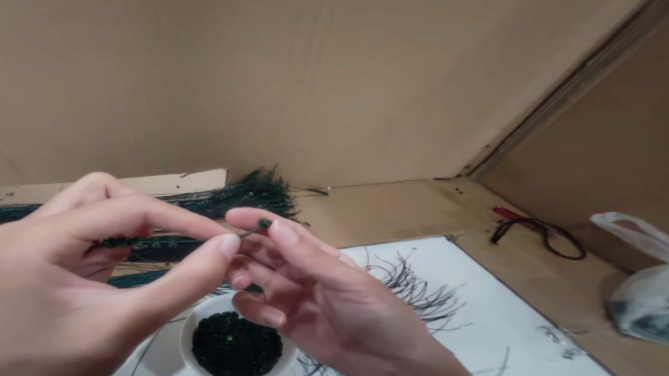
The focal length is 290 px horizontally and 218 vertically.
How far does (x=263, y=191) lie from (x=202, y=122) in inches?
6.61

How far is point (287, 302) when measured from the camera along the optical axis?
0.163m

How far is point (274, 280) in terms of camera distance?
0.551ft

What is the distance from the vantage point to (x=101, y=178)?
100mm

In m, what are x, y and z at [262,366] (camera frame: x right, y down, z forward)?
(-0.063, 0.235, 0.252)

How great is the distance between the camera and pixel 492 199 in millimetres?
693

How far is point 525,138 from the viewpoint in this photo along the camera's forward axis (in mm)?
672

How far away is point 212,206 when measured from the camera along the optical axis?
16.43 inches

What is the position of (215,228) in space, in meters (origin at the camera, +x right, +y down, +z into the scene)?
(-0.047, 0.021, 0.109)

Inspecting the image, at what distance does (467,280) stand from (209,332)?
0.375m

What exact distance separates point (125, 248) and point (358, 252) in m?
0.401

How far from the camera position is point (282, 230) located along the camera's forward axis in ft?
0.422

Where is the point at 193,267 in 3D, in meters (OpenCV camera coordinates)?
(-0.047, 0.037, 0.088)

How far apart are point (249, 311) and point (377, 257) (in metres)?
0.357

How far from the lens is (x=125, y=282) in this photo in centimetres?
29.7

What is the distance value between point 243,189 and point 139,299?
37.7 centimetres

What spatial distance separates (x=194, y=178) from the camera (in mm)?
497
